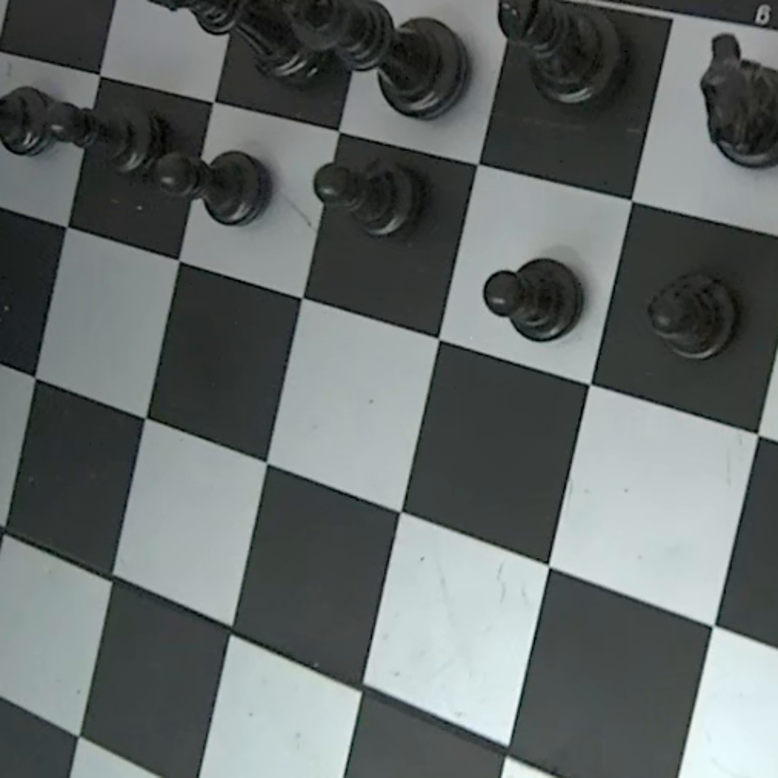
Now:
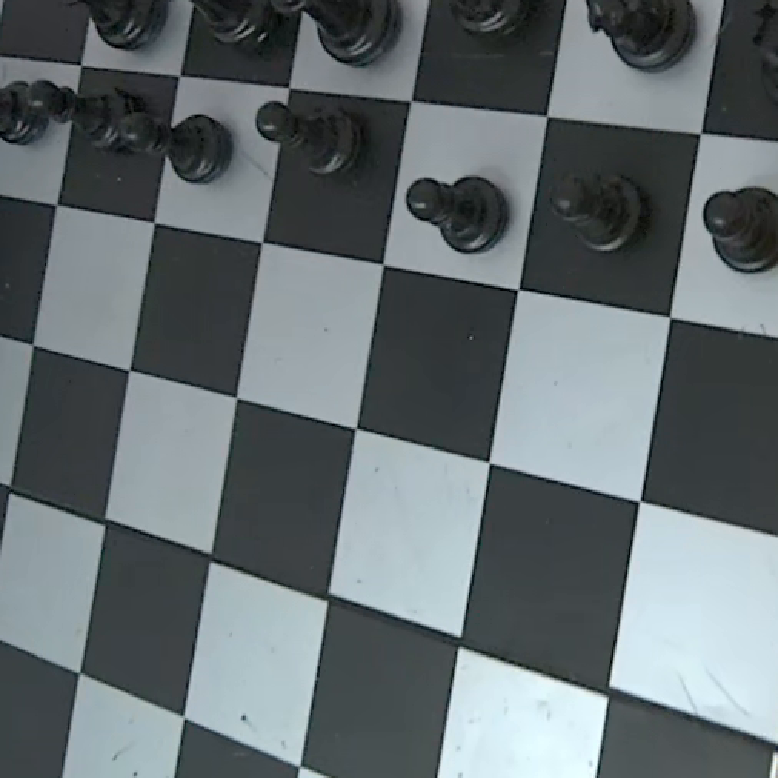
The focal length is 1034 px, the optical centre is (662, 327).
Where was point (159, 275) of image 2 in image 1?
[182, 319]
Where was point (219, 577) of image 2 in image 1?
[240, 652]
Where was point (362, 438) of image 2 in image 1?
[407, 523]
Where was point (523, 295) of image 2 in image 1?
[595, 391]
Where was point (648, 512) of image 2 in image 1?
[721, 638]
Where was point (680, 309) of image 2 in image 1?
[769, 428]
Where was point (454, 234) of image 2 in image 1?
[527, 324]
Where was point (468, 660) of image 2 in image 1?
[515, 771]
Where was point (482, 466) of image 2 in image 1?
[540, 568]
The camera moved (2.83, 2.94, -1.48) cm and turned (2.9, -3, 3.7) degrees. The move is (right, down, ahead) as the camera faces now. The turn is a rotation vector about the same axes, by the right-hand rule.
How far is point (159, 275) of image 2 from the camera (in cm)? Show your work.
Same point in image 1: (182, 319)
Lens distortion: small
Corrected for the turn = (182, 319) rotated by (-2.9, 3, -3.7) degrees = (248, 400)
Parallax in y = 400 - 275 = 125 px
Pixels from centre = 400 - 327 = 73 px
Depth = (focal length · move down - pixels from centre · move ahead) / parallax = (1034 · 2.94 - 73 · (-1.48)) / 125 = (3039.96 - (-108.04)) / 125 = 3148 / 125 = 25.2 cm
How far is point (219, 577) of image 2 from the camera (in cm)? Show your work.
Same point in image 1: (240, 652)
Lens distortion: small, but non-square pixels can throw off triangulation
Depth by eye ≈ 24.6 cm
